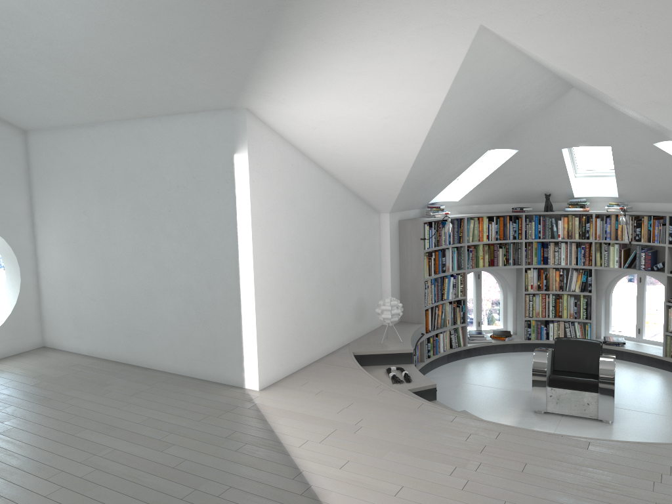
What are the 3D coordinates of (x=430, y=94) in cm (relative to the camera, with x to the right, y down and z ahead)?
(71, -105, 438)

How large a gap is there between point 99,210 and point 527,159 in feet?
17.4

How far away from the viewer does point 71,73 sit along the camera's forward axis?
5134 millimetres

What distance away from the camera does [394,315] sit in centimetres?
681

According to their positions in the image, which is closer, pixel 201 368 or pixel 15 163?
pixel 201 368

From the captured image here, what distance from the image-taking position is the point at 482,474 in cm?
384

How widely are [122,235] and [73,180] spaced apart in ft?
3.16

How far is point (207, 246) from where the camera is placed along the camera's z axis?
559 centimetres

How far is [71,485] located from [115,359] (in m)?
2.74

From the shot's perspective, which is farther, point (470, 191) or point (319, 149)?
point (470, 191)

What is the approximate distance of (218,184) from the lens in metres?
5.44

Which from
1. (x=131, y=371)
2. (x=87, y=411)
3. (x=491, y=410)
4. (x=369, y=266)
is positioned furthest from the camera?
(x=369, y=266)

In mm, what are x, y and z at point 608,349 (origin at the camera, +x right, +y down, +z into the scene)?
(3818, 1613, 8164)

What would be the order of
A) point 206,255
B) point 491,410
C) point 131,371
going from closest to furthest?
point 206,255 → point 131,371 → point 491,410

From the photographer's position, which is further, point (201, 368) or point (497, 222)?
point (497, 222)

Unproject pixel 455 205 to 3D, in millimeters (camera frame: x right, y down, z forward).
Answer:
(1726, -427, 8431)

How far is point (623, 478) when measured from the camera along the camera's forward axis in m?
3.73

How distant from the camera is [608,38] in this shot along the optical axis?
3398mm

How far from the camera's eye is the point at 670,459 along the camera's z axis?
3.95 meters

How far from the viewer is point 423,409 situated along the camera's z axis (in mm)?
4905

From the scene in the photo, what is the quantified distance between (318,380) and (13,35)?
13.1 ft

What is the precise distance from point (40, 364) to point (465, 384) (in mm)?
5008

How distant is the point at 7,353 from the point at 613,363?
6.76 meters
